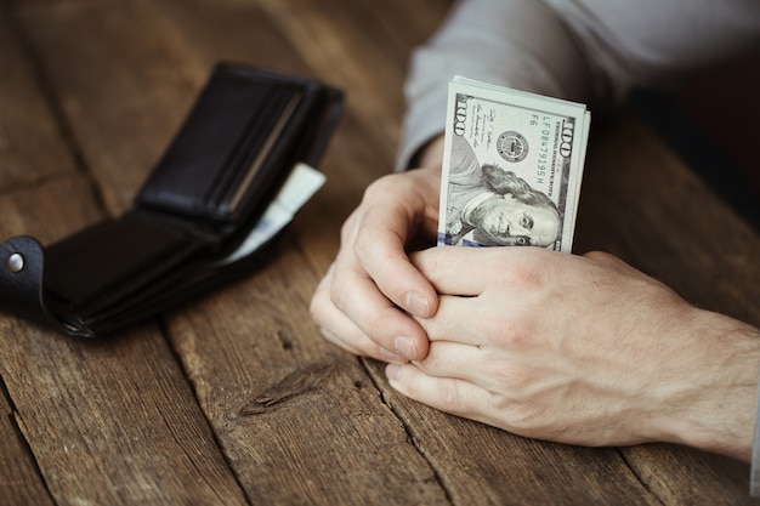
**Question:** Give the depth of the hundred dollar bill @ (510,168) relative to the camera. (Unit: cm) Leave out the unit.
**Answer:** 64.7

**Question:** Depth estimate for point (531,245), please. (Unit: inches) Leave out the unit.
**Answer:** 25.8

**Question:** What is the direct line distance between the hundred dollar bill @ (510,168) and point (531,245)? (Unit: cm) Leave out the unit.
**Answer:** 3.9

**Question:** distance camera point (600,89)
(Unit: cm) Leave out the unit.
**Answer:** 85.6

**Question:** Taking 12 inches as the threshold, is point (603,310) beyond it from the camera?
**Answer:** yes

